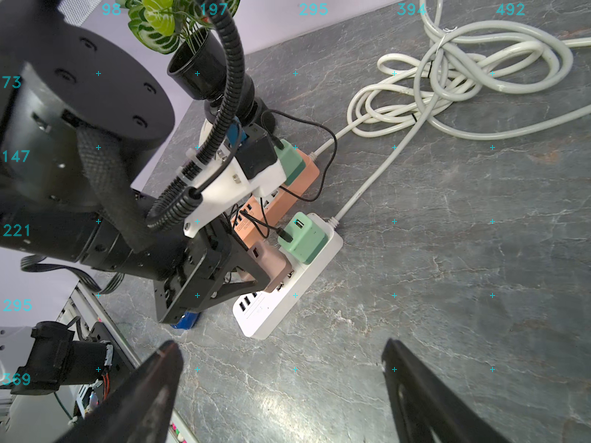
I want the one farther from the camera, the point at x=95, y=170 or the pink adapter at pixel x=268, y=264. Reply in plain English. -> As for the point at x=95, y=170 and the pink adapter at pixel x=268, y=264, the farther away is the pink adapter at pixel x=268, y=264.
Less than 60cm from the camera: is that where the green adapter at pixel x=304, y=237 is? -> Yes
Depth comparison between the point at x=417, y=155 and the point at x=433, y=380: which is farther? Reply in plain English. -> Out of the point at x=417, y=155 and the point at x=433, y=380, the one further from the camera is the point at x=417, y=155.
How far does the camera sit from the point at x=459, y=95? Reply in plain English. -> Measured from the camera, the point at x=459, y=95 is 28.3cm away.
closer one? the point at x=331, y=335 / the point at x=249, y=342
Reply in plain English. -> Looking at the point at x=331, y=335 and the point at x=249, y=342, what sits nearer the lens is the point at x=331, y=335.
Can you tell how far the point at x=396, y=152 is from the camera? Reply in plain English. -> The distance between the lens and the point at x=396, y=152 is 32.4cm.
